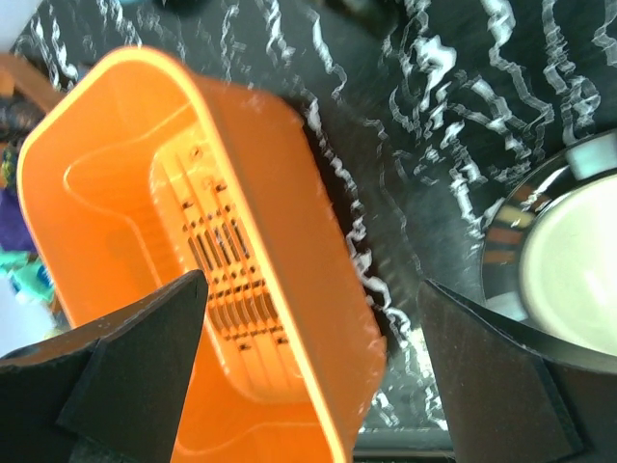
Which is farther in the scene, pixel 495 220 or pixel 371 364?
pixel 371 364

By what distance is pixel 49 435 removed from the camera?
0.211 feet

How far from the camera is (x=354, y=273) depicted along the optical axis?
392mm

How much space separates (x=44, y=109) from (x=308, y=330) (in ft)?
1.70

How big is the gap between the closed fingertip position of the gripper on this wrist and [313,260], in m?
0.16

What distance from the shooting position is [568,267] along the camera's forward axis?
30.2 cm

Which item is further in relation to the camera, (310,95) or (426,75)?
(310,95)

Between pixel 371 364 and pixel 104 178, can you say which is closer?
pixel 371 364

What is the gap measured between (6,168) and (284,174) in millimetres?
540

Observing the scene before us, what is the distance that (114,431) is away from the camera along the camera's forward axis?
3.23 inches

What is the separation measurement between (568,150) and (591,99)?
0.04 m

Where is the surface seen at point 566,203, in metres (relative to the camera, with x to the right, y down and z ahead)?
(0.196, -0.025, 0.288)

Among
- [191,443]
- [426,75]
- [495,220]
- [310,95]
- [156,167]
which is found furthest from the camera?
[156,167]

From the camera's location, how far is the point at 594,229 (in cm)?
28.7

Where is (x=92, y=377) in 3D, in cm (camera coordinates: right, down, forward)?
(-4.3, 2.8, 7.4)

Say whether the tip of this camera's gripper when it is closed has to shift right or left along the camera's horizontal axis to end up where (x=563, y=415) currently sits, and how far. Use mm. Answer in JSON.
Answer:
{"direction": "right", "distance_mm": 43}

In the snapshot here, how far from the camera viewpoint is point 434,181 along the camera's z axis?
0.34 metres

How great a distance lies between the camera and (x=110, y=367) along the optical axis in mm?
80

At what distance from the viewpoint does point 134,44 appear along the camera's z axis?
1.571ft

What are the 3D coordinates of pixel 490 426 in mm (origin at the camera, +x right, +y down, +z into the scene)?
(42, 45, 88)

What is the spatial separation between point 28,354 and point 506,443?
9.9 cm

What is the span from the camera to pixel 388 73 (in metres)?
0.34

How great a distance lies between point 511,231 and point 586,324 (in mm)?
101

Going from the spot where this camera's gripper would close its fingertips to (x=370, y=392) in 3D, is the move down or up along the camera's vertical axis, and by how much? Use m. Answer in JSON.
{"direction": "down", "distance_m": 0.122}

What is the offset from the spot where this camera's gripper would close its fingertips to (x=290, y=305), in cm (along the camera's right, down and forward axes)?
(-1.2, 2.6, 9.9)

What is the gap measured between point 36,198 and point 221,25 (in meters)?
0.26

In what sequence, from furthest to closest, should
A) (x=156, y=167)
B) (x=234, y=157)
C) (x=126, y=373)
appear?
1. (x=156, y=167)
2. (x=234, y=157)
3. (x=126, y=373)
